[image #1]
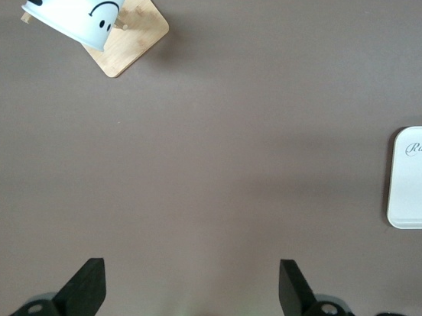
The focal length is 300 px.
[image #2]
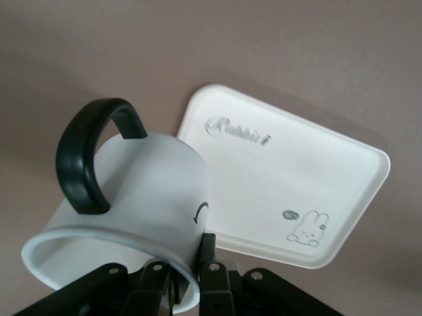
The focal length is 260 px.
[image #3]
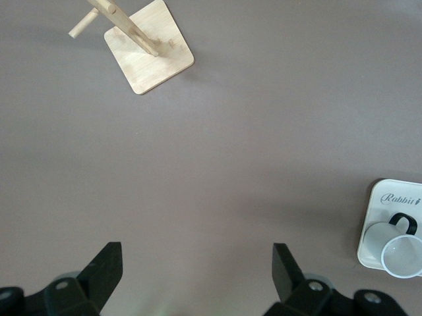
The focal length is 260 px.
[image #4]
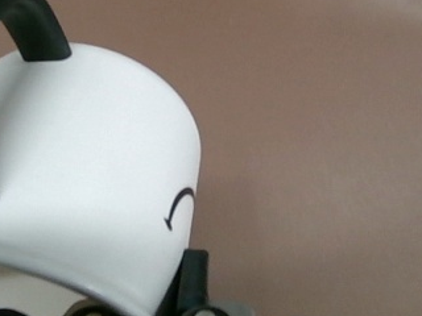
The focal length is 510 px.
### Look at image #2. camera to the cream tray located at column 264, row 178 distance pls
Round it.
approx. 36 centimetres

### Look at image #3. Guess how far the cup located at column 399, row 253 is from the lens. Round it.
approx. 57 centimetres

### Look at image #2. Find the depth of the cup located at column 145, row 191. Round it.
approx. 13 centimetres

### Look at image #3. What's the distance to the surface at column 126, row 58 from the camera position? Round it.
approx. 59 centimetres

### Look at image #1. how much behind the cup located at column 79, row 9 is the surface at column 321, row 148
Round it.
approx. 30 centimetres

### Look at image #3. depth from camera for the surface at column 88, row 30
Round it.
approx. 60 centimetres

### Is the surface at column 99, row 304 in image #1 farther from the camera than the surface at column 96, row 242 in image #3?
no

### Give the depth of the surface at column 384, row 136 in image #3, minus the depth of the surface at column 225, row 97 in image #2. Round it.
27 centimetres

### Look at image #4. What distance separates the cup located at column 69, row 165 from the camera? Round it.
approx. 13 centimetres

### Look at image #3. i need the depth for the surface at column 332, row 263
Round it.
approx. 62 centimetres

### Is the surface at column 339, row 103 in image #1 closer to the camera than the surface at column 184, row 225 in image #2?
no

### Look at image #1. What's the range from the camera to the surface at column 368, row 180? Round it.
approx. 62 centimetres

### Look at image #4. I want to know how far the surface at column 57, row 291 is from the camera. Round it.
approx. 19 centimetres

